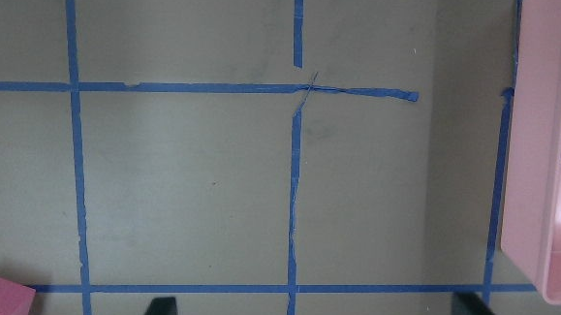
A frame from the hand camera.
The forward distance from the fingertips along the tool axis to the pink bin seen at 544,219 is 28 cm.
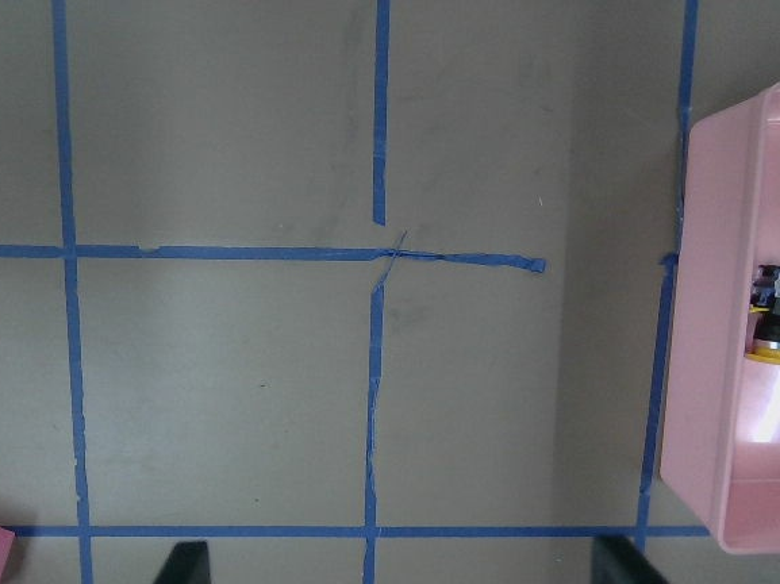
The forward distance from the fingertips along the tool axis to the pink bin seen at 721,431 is 28 cm.
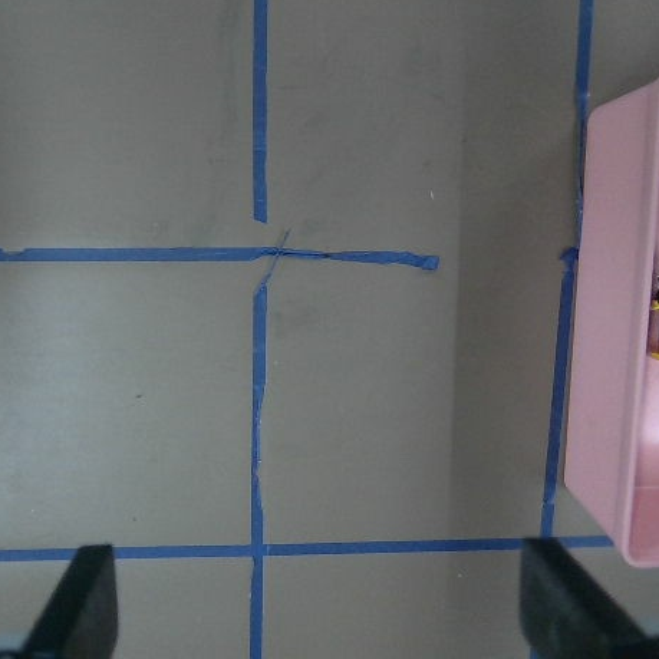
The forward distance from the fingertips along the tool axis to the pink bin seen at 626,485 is 27 cm.
